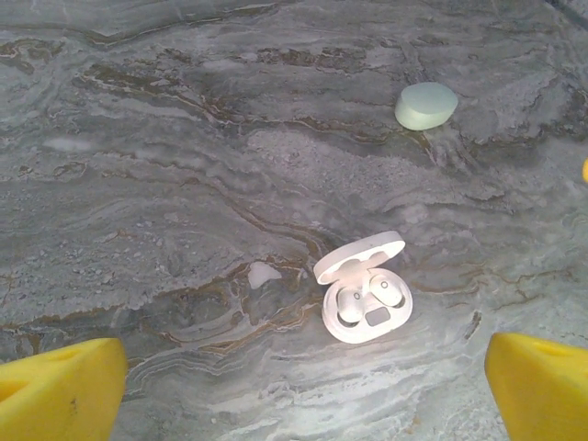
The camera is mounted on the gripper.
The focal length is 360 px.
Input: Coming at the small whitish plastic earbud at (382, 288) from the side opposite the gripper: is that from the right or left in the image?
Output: right
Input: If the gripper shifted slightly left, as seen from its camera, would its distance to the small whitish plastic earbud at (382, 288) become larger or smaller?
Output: larger
